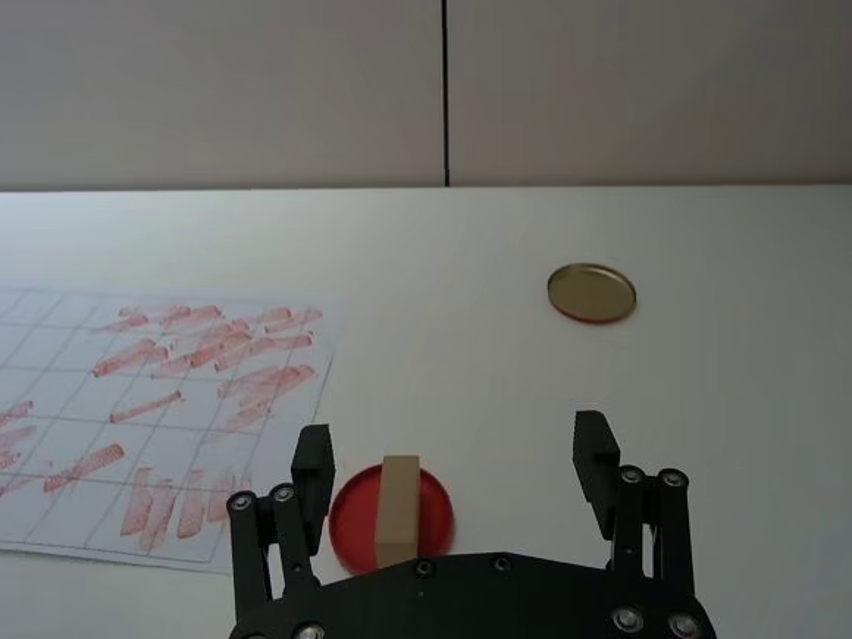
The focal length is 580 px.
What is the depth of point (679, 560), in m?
0.130
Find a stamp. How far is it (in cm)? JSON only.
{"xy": [398, 508], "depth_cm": 26.8}
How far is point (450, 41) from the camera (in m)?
0.479
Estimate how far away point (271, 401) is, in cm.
36.9
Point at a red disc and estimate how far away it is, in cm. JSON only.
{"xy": [354, 520], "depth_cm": 30.3}
